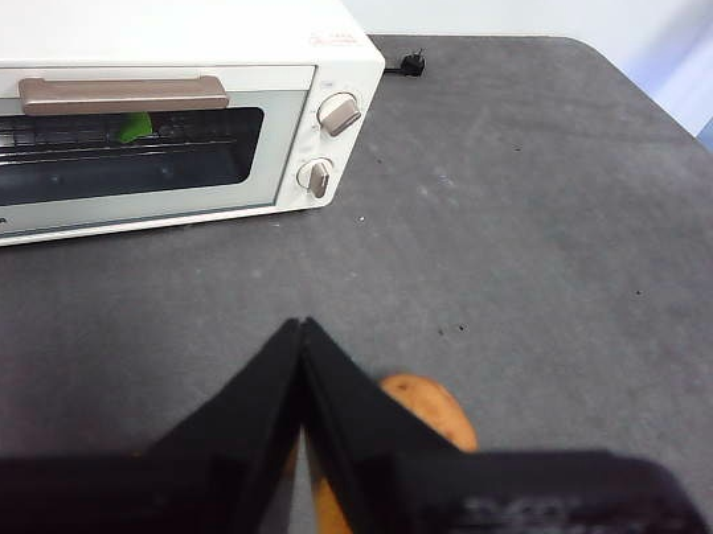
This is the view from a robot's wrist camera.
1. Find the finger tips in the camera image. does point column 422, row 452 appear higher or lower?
Point column 422, row 452 is lower in the camera image.
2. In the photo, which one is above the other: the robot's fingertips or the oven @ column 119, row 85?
The oven @ column 119, row 85 appears above the robot's fingertips in the photo.
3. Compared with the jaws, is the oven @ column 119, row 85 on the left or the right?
The lateral correction needed for the oven @ column 119, row 85 is to the left.
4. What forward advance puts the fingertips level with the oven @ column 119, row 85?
The along-axis distance from the fingertips to the oven @ column 119, row 85 works out to 30.9 cm.
